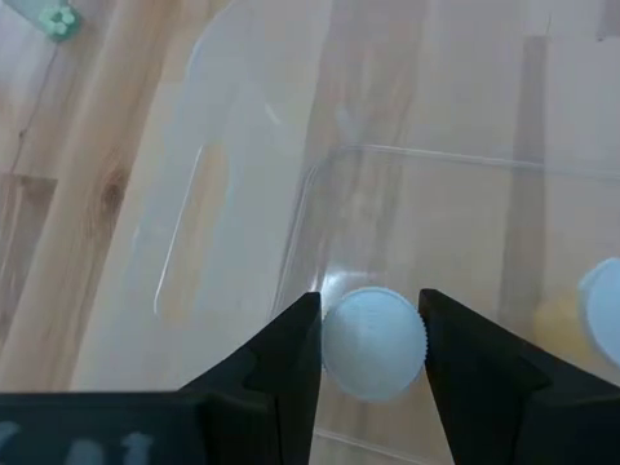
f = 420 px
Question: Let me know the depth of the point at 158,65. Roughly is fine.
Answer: 23cm

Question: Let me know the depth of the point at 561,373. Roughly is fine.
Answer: 6cm

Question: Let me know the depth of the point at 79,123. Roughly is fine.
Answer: 23cm

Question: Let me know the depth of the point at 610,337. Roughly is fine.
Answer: 9cm

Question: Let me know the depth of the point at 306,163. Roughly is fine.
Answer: 19cm

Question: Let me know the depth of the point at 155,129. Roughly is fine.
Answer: 22cm

